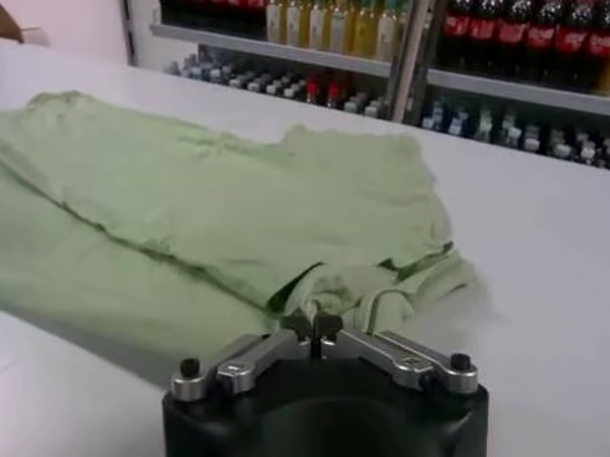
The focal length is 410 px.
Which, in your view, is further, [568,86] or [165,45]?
[165,45]

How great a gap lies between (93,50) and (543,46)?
2318 millimetres

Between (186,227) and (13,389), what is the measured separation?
0.544 feet

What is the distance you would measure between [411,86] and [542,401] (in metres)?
1.07

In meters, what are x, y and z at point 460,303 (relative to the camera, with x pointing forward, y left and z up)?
(0.310, -0.117, -0.057)

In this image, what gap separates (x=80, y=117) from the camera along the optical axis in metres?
0.53

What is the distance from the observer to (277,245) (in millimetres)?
339

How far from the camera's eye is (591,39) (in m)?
1.03

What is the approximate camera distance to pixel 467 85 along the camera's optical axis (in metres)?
1.16

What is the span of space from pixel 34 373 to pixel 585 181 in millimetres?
572

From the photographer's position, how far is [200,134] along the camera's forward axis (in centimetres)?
50.3

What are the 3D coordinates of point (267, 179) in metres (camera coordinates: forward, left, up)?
(0.432, 0.039, 0.051)

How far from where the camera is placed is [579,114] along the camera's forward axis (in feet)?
4.27

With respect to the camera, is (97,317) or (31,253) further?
(31,253)

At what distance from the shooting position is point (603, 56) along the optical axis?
41.08 inches

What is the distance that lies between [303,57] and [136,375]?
1222 mm

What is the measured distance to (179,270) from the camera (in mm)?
310

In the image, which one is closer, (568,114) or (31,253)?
(31,253)

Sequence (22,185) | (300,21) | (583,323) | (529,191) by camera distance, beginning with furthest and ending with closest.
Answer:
(300,21), (529,191), (22,185), (583,323)

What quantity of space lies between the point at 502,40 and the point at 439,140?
2.449 ft

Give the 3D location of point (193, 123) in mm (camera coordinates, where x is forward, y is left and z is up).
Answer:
(541, 147, 138)

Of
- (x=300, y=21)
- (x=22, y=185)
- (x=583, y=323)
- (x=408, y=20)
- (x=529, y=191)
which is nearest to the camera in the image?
(x=583, y=323)

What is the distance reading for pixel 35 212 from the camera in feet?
1.16
